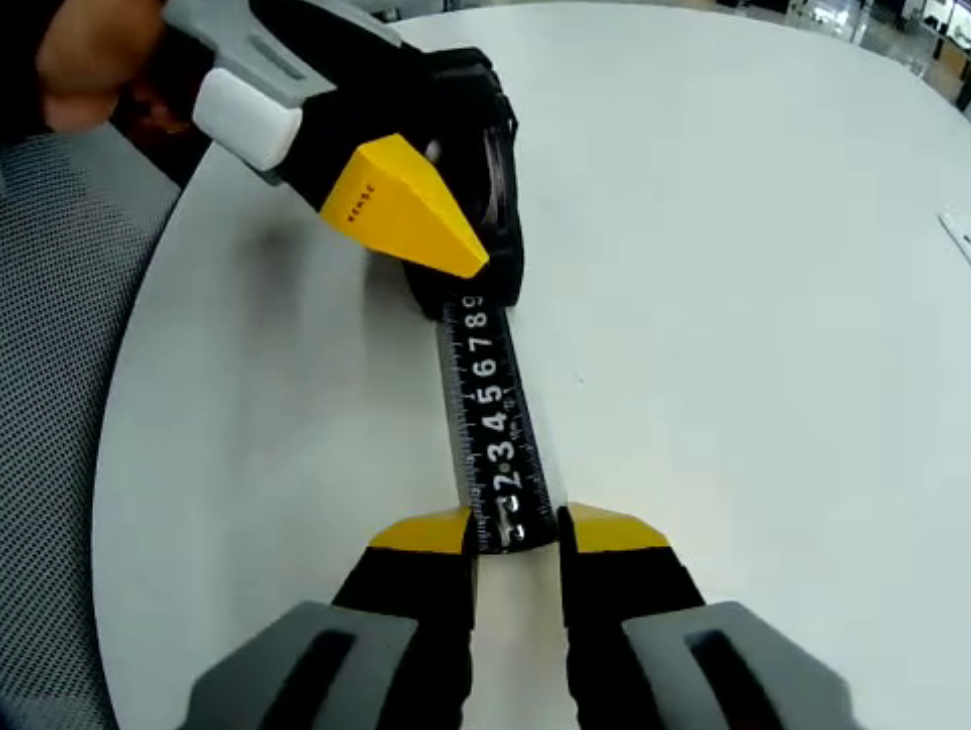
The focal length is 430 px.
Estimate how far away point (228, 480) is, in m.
0.130
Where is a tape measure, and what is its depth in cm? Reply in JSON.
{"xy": [492, 432], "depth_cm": 12.6}
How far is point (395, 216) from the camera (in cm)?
11.5
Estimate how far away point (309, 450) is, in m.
0.139
